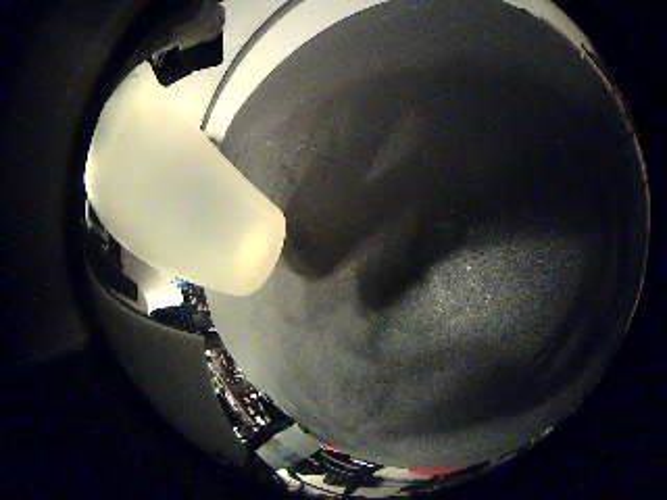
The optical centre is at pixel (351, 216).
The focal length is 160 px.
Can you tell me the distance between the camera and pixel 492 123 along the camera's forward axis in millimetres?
73

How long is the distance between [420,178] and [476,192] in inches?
1.33

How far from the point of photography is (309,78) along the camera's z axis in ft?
0.630

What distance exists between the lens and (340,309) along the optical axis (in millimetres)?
101

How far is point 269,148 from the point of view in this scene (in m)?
0.194

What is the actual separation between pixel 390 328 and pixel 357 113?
0.543 feet

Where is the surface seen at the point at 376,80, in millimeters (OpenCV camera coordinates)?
(13, -125, 124)

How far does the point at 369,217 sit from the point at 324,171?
60mm

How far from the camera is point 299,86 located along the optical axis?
201 mm

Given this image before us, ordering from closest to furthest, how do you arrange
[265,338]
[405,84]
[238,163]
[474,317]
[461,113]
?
1. [474,317]
2. [461,113]
3. [405,84]
4. [265,338]
5. [238,163]

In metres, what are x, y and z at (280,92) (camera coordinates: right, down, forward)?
(-0.160, -0.228, 0.238)

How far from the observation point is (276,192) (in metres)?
0.162

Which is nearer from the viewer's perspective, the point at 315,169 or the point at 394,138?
the point at 394,138

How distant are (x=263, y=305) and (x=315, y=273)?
0.104m

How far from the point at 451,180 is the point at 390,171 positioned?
0.125ft

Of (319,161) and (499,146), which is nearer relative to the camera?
(499,146)

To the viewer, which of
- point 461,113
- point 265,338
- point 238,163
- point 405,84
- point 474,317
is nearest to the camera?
point 474,317

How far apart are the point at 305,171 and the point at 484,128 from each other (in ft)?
0.485

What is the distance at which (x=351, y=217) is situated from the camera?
0.109 meters

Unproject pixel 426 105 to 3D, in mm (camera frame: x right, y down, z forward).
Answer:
(46, -77, 97)

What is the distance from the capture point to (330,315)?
0.104m

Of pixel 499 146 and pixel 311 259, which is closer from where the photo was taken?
pixel 499 146

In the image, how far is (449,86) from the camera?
9.0 cm
